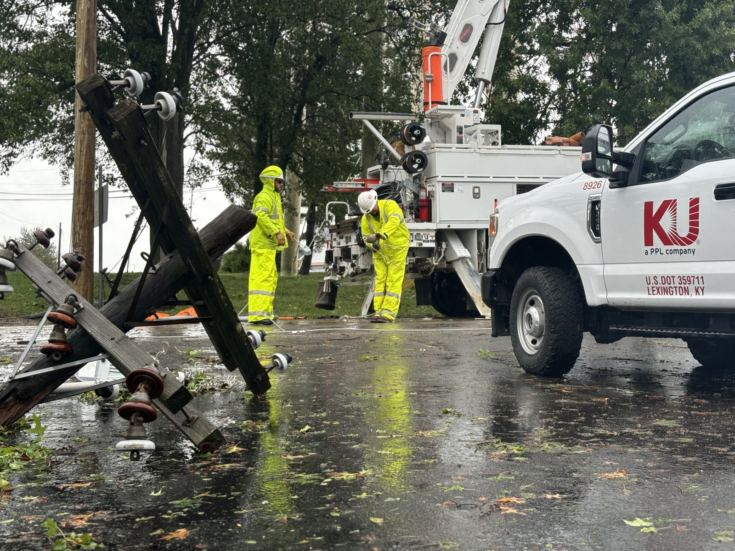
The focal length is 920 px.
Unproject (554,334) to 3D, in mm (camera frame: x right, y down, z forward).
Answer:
(1433, 449, 7094)

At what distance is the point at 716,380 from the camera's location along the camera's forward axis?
286 inches

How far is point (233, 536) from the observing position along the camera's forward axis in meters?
3.17

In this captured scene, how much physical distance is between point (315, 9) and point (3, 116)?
25.1 feet

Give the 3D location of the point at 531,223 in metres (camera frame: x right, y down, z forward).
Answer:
(1.33, -0.42, 7.52)

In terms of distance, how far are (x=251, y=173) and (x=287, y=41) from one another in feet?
14.5

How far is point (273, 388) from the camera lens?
6738 millimetres

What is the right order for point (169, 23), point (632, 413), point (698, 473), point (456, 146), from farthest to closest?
1. point (169, 23)
2. point (456, 146)
3. point (632, 413)
4. point (698, 473)

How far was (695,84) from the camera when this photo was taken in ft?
78.8

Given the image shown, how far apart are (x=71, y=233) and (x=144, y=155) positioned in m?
8.42

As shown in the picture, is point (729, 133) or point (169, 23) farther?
point (169, 23)

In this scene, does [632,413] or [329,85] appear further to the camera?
[329,85]

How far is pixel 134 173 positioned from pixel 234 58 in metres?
19.7

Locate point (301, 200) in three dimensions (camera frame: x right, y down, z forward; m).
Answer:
(-3.07, -3.50, 43.12)

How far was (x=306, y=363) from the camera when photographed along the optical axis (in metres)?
8.27

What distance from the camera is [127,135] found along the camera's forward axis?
14.0 ft

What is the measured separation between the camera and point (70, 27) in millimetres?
22125

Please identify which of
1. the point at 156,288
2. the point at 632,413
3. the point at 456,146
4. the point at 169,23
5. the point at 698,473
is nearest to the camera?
the point at 698,473

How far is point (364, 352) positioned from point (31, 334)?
5.00 meters

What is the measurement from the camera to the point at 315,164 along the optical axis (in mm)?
25547

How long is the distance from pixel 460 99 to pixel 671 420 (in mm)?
20648

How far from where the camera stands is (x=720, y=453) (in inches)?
177

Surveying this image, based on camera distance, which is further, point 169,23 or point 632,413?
point 169,23
